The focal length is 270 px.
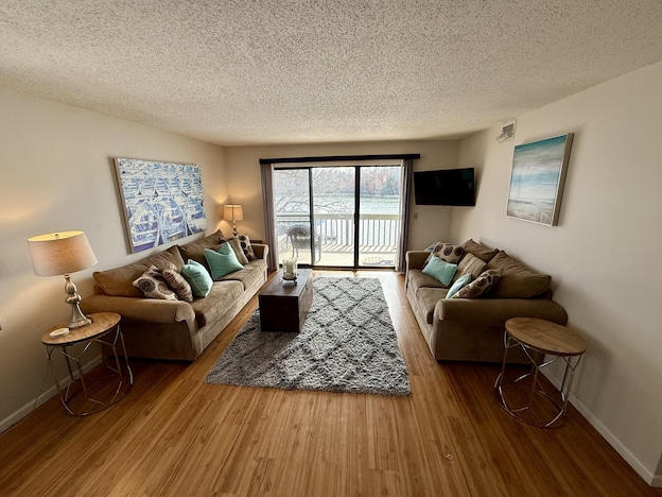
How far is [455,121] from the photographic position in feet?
10.6

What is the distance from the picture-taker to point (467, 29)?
4.08 feet

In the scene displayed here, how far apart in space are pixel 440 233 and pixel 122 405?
4.89 meters

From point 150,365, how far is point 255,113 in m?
2.61

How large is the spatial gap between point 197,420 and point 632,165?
10.9 feet

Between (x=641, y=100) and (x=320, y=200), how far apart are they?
161 inches

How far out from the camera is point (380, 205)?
202 inches

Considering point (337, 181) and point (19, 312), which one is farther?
point (337, 181)

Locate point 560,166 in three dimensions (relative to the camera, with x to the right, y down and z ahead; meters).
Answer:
(1.87, -0.67, 2.23)

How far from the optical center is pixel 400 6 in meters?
1.08

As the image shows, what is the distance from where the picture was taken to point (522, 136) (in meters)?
2.88

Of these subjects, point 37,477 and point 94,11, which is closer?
point 94,11

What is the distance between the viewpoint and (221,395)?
2207mm

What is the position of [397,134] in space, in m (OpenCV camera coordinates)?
(0.97, -1.68, 4.02)

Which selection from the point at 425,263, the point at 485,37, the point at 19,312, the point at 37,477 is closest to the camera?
the point at 485,37

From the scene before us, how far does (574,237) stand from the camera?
2.12m

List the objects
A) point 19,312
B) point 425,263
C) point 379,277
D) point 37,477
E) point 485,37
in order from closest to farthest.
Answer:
point 485,37 → point 37,477 → point 19,312 → point 425,263 → point 379,277

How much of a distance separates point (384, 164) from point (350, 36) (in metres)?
3.61

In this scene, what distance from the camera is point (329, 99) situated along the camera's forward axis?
230cm

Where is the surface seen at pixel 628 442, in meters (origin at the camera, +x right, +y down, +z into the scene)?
(1.81, 1.17, 1.67)

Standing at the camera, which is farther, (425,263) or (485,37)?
(425,263)

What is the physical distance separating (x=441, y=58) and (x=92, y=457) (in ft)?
10.5

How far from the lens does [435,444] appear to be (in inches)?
70.5
